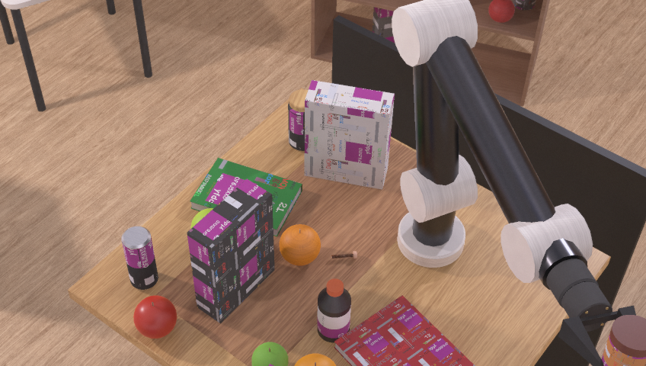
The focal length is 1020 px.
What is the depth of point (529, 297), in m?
1.93
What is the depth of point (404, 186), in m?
1.90
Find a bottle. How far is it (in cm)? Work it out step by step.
Location: (334, 311)
Edge pixels: (318, 309), (350, 310)
Apparent span = sqrt((350 - 318)**2 + (310 - 309)**2) = 32 px
Actual span ~ 5.6 cm
Depth = focal length * actual span / apparent span = 1020 * 5.6 / 32 = 178.5 cm
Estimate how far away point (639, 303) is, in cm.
292.6
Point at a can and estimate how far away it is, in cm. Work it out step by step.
Location: (139, 258)
Edge pixels: (125, 260), (154, 255)
Apparent span = sqrt((154 - 125)**2 + (260 - 255)**2) = 29 px
Actual span ~ 5.2 cm
Depth = focal length * actual span / apparent span = 1020 * 5.2 / 29 = 182.9 cm
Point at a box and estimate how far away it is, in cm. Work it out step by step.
Location: (347, 133)
Edge pixels: (305, 127), (390, 141)
Apparent span = sqrt((390 - 305)**2 + (141 - 127)**2) = 86 px
Actual span ~ 17.1 cm
Depth = focal length * actual span / apparent span = 1020 * 17.1 / 86 = 202.8 cm
